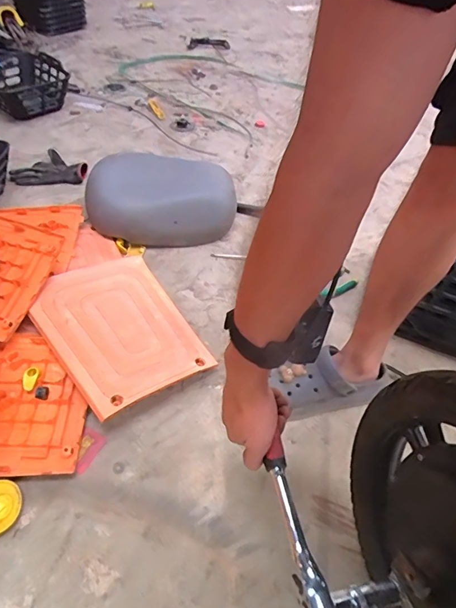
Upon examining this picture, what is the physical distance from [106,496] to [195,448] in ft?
0.500

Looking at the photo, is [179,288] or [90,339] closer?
[90,339]

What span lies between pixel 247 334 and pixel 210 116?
1400 millimetres

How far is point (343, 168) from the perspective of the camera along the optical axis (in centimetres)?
26.3

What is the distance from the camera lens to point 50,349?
0.730m

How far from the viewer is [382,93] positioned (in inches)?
9.21

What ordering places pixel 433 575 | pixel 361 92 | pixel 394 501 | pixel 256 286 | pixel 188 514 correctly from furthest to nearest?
pixel 188 514 → pixel 394 501 → pixel 433 575 → pixel 256 286 → pixel 361 92

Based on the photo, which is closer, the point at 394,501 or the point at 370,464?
the point at 394,501

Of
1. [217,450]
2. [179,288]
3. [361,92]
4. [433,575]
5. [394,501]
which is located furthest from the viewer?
[179,288]

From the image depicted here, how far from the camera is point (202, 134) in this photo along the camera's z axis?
1466 millimetres

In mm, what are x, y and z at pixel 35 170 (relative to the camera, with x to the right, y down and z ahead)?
(-563, -388, 1173)

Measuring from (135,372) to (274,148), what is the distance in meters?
0.955

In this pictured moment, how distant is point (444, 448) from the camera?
0.444 metres

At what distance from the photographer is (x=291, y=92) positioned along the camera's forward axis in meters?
1.763

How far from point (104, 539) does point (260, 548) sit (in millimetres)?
218

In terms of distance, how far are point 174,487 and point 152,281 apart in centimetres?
41.2

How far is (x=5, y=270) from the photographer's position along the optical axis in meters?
0.773

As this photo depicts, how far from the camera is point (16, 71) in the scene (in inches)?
64.48

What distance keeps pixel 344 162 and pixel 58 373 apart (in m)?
0.611

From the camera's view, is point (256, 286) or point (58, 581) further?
point (58, 581)

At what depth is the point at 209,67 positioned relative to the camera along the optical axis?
1.906m

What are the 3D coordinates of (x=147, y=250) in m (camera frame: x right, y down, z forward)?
(-0.195, -0.127, 0.982)

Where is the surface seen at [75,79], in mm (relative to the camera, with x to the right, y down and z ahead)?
(-626, -921, 1663)
